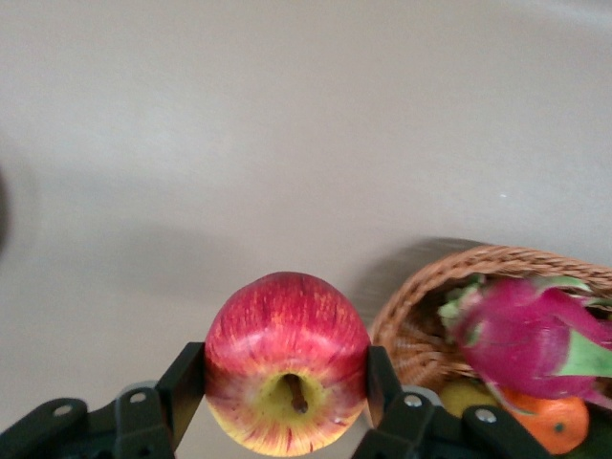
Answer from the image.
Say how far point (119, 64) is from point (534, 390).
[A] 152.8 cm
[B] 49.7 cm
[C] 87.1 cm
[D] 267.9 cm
[B]
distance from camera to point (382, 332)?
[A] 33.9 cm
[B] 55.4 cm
[A]
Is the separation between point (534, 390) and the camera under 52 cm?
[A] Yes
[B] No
[A]
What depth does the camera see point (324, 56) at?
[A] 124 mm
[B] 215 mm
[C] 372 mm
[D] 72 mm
[C]
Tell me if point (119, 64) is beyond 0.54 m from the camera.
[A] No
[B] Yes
[A]
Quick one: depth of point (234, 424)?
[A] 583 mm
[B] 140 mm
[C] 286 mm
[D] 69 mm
[B]
